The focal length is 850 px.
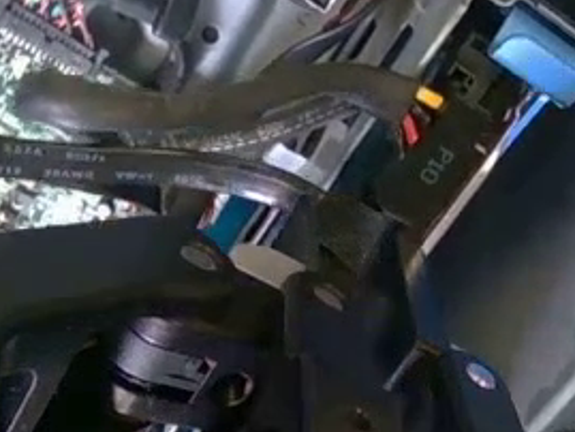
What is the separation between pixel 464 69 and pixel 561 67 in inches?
0.66

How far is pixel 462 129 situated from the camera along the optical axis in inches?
5.70

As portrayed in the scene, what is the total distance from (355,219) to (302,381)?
0.06 m

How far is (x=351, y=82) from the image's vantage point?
144 millimetres

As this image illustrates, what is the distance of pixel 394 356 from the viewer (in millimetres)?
124

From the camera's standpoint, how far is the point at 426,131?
145 millimetres

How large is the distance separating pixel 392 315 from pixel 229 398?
0.03 metres

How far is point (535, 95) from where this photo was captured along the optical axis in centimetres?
15.3

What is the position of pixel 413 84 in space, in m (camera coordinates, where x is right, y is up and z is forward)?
(0.021, 0.022, 0.143)

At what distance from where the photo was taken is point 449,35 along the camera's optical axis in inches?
5.66

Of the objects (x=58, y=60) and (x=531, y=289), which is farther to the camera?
(x=58, y=60)

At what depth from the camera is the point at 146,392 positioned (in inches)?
4.10

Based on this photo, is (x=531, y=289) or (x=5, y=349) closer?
(x=5, y=349)

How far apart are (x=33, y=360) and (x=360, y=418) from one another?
3.6cm

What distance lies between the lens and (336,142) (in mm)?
187

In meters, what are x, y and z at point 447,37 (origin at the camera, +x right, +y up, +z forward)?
(0.027, 0.030, 0.144)

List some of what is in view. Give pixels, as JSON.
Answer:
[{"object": "black cables", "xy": [174, 127]}]

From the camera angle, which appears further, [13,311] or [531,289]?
[531,289]
